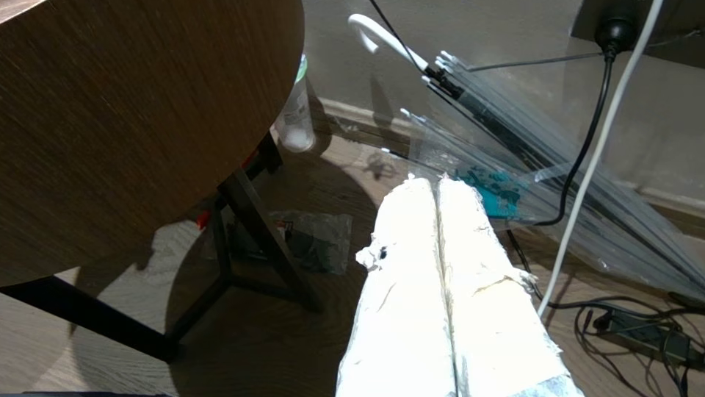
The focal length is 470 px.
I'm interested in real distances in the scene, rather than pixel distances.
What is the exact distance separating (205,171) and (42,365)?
0.628 metres

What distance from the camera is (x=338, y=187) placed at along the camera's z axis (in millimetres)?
850

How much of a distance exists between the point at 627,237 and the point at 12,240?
0.652m

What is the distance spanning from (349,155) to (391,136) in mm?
88

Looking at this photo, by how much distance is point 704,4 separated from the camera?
43.5 cm

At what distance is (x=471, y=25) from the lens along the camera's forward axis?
1.880ft

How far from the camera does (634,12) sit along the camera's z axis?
469 mm

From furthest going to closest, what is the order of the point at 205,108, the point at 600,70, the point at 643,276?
the point at 643,276, the point at 600,70, the point at 205,108

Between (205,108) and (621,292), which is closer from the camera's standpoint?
(205,108)

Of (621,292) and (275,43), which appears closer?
(275,43)

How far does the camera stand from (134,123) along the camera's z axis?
0.252 meters

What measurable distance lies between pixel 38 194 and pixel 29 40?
8.7 cm

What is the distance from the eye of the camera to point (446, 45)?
612 millimetres

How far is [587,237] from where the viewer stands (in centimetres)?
62.2

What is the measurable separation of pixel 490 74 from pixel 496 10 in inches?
3.23

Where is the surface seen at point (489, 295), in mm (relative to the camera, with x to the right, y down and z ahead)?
(26, 19, 88)

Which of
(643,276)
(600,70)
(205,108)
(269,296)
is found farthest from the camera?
(269,296)

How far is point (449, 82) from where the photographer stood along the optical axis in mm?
602

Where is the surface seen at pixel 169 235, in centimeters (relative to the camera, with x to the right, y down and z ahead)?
(-31.0, 6.4, 83.2)

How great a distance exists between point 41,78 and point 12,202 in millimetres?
76

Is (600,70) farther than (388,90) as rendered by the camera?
No

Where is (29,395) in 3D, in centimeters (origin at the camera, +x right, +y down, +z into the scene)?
(-30.3, 18.5, 46.0)

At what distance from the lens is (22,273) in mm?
298
